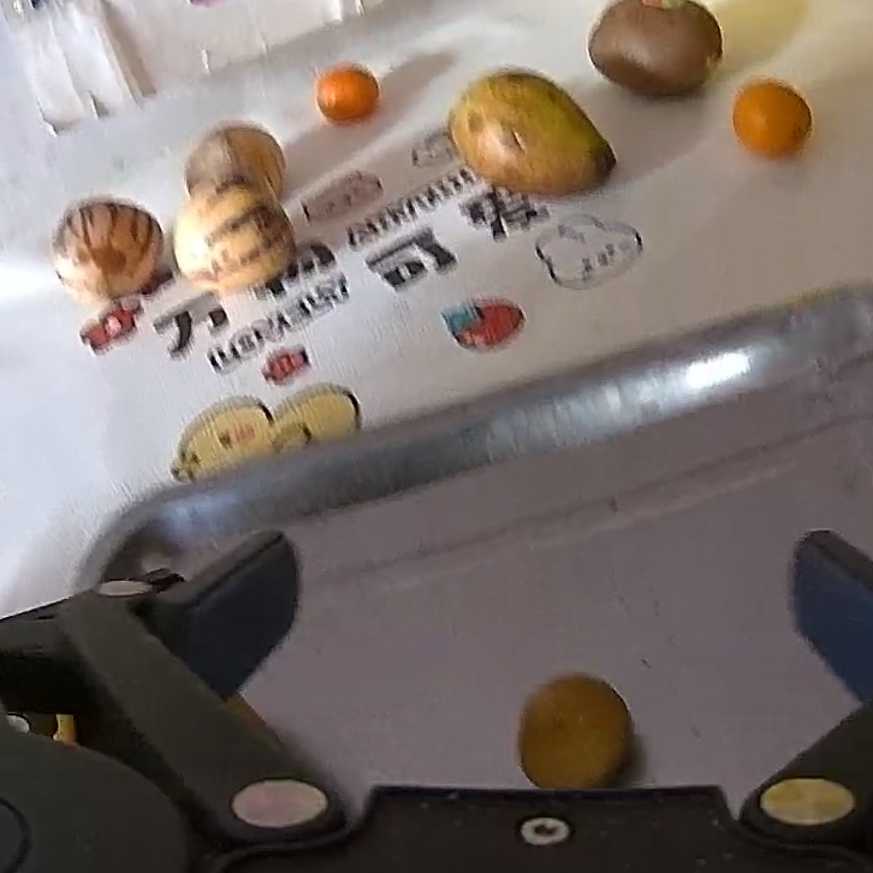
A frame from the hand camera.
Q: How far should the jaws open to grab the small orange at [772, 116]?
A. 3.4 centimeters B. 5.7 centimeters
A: A. 3.4 centimeters
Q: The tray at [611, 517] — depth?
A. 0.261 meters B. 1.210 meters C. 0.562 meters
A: A. 0.261 meters
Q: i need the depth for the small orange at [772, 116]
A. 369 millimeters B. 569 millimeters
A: A. 369 millimeters
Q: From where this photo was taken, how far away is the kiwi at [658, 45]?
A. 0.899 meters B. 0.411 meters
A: B. 0.411 meters
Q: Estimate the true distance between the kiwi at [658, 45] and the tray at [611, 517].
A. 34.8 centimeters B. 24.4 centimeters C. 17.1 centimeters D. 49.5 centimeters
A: B. 24.4 centimeters
